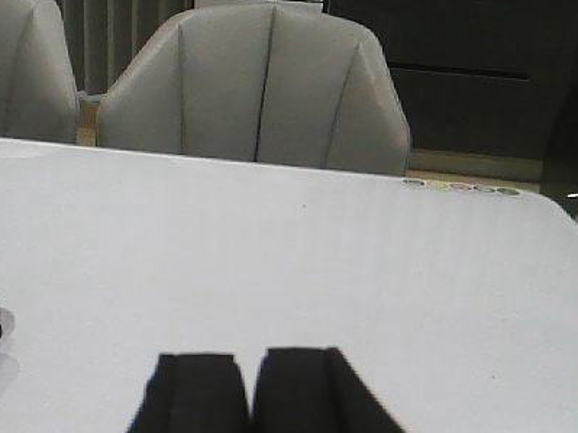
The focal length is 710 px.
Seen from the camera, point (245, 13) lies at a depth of 116 centimeters.
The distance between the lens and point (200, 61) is 114 centimeters.
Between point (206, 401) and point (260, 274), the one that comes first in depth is point (206, 401).
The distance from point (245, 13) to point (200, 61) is 11 centimeters.
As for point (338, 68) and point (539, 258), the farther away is point (338, 68).
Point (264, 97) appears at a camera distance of 116 centimeters.
